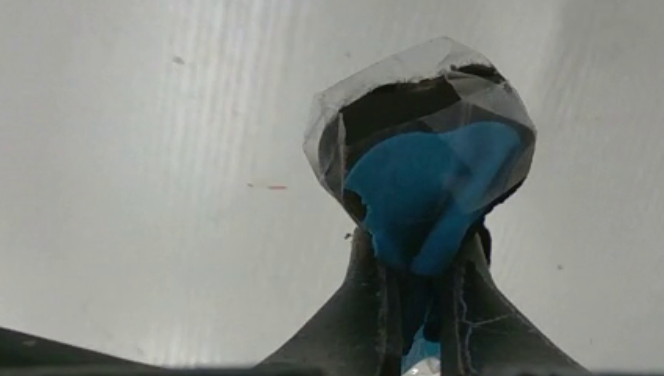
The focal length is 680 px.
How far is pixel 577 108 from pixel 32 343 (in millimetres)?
281

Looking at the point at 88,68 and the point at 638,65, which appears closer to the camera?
the point at 638,65

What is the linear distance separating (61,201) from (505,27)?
0.208 meters

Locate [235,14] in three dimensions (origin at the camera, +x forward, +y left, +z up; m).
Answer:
(0.274, 0.037, 0.069)

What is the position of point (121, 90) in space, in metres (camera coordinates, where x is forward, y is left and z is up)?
(0.295, 0.086, 0.041)

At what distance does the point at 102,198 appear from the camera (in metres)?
0.316

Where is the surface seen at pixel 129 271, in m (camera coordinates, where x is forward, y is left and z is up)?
(0.329, 0.091, -0.038)

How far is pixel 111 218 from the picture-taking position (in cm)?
31.9

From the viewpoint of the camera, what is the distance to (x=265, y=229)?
30.8cm

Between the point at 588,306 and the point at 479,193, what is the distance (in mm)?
210

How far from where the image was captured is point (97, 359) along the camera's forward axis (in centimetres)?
35.1

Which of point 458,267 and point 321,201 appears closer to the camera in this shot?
point 458,267

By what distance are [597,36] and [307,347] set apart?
0.692 ft

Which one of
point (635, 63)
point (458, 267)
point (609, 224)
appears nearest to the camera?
point (458, 267)

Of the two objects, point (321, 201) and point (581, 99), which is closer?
point (581, 99)

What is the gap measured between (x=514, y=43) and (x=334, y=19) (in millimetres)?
71

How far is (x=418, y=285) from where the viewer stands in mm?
110

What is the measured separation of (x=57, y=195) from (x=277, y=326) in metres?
0.114

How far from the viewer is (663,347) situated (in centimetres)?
29.4

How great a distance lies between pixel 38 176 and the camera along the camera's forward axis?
0.317 metres

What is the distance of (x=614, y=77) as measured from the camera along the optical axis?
254 mm

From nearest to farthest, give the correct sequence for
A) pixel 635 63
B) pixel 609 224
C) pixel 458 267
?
pixel 458 267
pixel 635 63
pixel 609 224

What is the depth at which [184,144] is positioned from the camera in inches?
11.78
